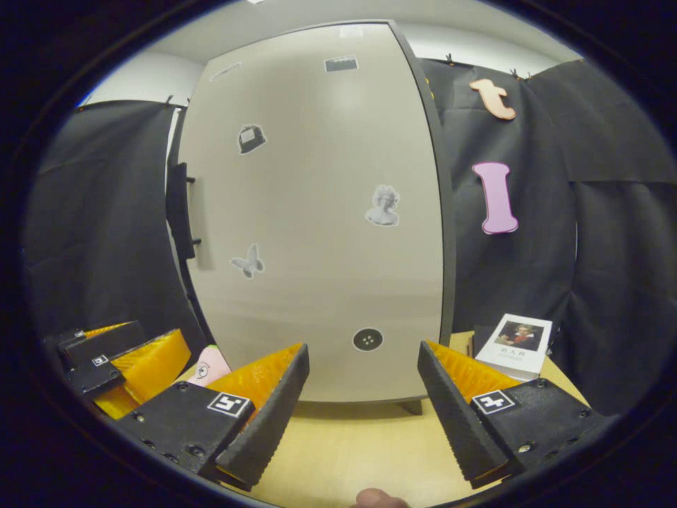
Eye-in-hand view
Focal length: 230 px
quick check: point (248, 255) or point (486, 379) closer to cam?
point (486, 379)
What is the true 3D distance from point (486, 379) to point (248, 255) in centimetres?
roughly 29.7 cm
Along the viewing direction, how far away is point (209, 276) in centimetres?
roughly 31.3 cm
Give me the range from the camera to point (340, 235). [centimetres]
roughly 27.4 cm
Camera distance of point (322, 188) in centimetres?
roughly 26.5 cm
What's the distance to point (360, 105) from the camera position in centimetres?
roughly 23.5 cm
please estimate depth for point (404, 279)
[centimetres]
roughly 27.4 cm
